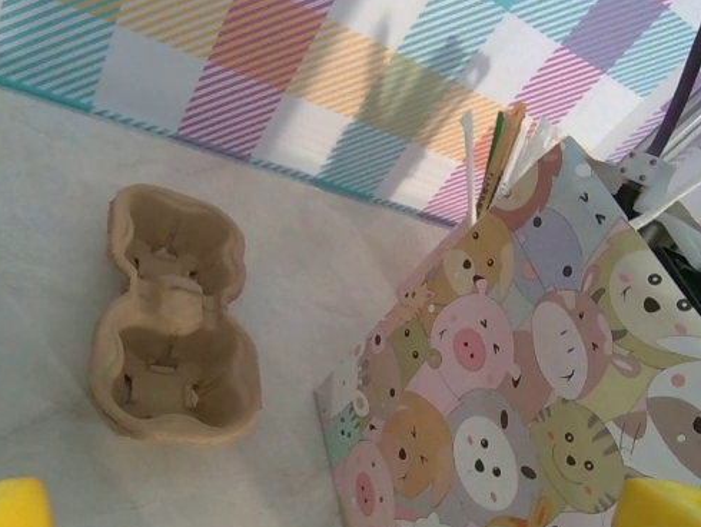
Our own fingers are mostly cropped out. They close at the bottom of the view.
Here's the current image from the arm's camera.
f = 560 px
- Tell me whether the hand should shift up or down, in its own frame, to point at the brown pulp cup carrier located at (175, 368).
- Shift down.
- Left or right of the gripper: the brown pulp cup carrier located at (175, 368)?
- The answer is left.
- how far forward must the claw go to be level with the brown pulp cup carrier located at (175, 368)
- I'd say 10.4 in.
